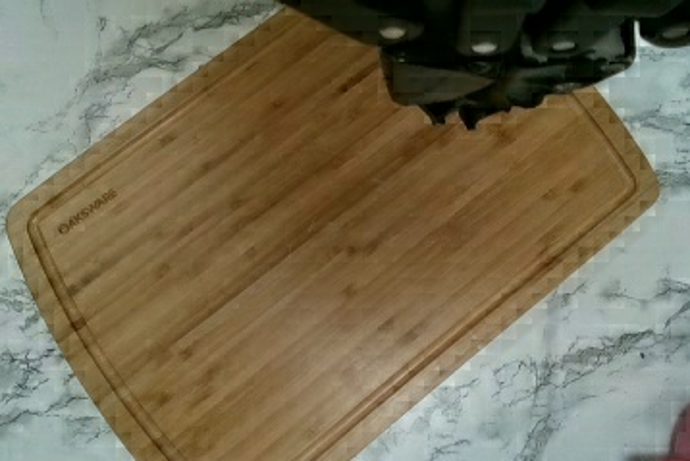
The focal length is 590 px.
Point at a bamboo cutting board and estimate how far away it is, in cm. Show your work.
Location: (315, 261)
Opposite edges: (209, 63), (443, 379)
Span in pixels = √((443 − 209)² + (379 − 63)²) = 393 px
True span ≈ 29.4 cm
Depth = focal length × true span / span in pixels = 590 × 29.4 / 393 = 44.1 cm
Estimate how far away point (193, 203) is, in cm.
43.9
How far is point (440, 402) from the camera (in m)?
0.409
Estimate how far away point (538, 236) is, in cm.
42.5
